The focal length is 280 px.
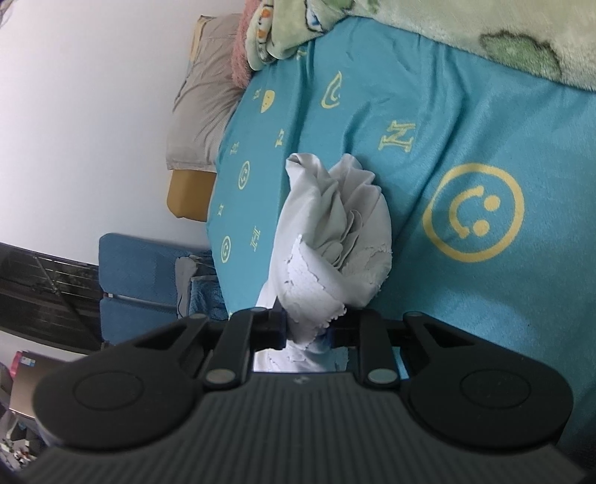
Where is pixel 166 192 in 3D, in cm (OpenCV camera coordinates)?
(-65.3, -18.5, 120.4)

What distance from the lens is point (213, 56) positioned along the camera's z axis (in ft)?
2.83

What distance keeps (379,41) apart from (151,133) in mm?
1109

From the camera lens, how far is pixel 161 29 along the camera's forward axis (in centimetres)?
86.3

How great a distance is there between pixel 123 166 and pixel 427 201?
1.30 m

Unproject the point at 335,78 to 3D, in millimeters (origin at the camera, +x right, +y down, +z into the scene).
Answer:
(53, -250, 406)

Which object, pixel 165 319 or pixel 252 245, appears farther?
pixel 165 319

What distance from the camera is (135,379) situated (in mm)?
48

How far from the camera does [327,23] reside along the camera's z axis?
0.40 m

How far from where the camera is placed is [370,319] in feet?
0.30

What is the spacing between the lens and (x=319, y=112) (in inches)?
16.73

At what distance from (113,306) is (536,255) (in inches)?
68.70

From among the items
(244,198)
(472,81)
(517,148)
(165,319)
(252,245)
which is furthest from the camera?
(165,319)

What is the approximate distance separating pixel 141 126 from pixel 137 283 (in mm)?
811

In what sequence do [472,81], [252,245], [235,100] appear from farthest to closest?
[235,100] → [252,245] → [472,81]

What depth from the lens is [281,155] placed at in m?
0.50

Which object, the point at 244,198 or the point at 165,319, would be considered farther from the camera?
the point at 165,319

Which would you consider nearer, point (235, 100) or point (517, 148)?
point (517, 148)

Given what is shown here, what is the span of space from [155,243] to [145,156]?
45.3cm

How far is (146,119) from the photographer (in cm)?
102.6

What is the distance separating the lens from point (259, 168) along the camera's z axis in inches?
23.36

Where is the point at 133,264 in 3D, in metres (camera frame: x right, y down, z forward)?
(-0.888, 0.175, 1.251)

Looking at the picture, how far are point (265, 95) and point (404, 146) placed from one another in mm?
557
